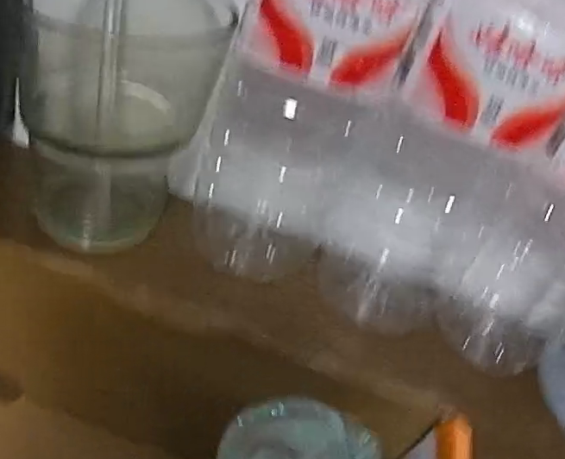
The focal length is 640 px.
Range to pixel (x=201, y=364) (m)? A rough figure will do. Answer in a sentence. It's 0.18 metres away.
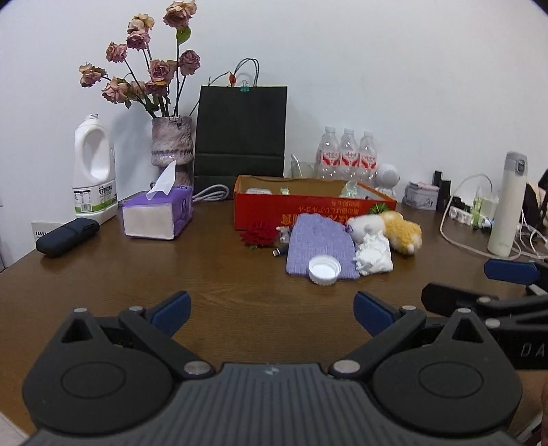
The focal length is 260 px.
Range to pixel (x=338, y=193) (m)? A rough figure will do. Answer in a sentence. It's 0.69 metres away.
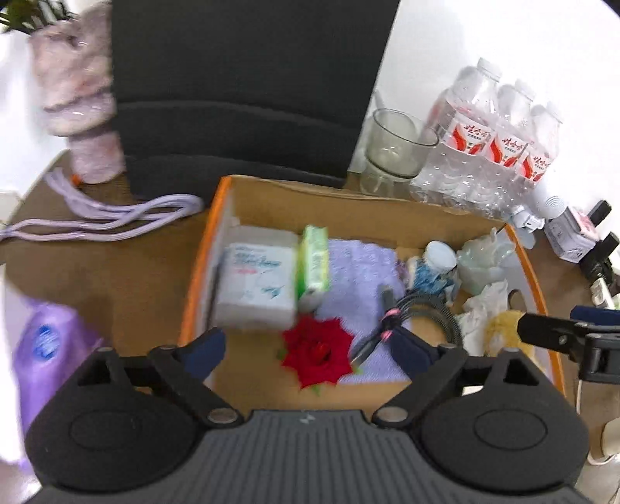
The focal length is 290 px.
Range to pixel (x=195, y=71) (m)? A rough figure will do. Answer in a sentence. It's 0.20 metres away.
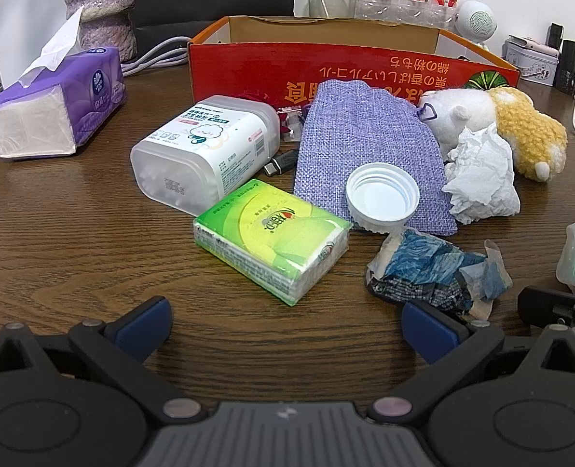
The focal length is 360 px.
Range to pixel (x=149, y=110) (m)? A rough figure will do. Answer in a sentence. It's 0.34 metres away.
